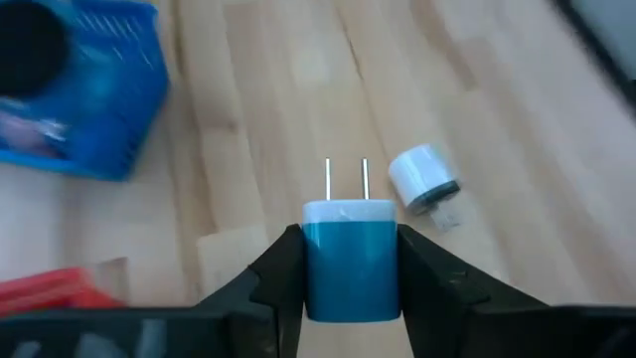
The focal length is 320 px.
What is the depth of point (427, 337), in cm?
7.6
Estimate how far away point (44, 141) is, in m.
0.16
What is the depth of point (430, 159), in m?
0.18
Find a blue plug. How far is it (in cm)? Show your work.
Pixel: (350, 229)
Edge pixels: (307, 242), (396, 238)
Apparent size = sqrt((396 - 307)**2 + (242 - 238)**2) = 89 px
Physical size ~ 2.6 cm
Depth = focal length * physical size / apparent size = 320 * 2.6 / 89 = 9.3 cm
